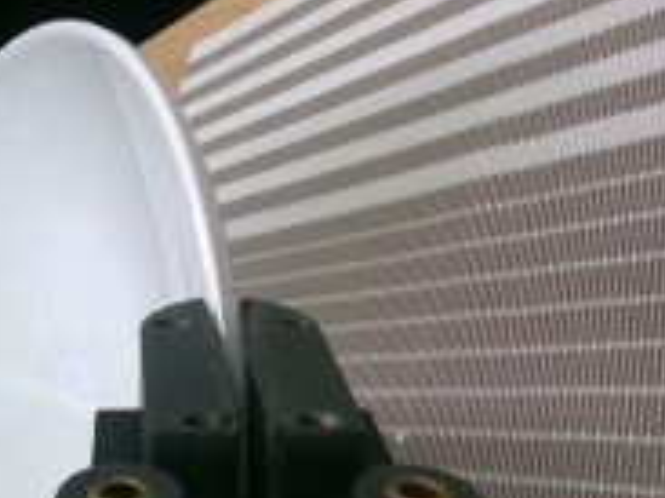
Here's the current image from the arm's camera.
How much further away from here is the spot at pixel (292, 85) than the spot at pixel (16, 456)?
A: 14 cm
B: 43 cm
C: 30 cm
D: 21 cm
Answer:
D
depth from camera for the spot at pixel (49, 307)
A: 27 cm
B: 19 cm
Answer:
B
From where this photo was taken, how far away is the spot at pixel (56, 212)?
A: 27 cm
B: 13 cm
C: 19 cm
Answer:
C
What depth would a depth sensor at the camera report for the spot at pixel (383, 230)?
A: 179 cm
B: 31 cm
C: 55 cm
D: 100 cm
Answer:
B
